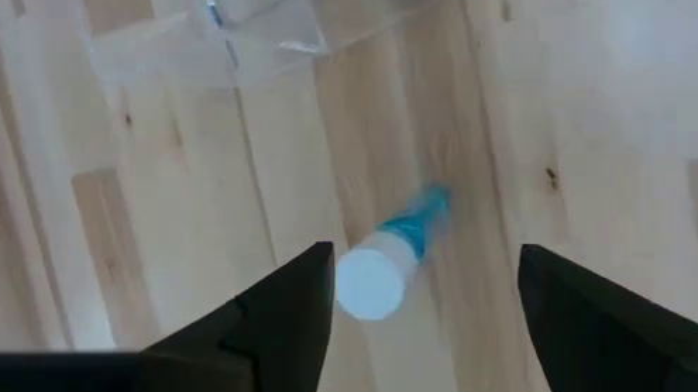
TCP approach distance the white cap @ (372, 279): 20 millimeters.
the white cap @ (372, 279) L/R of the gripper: Left.
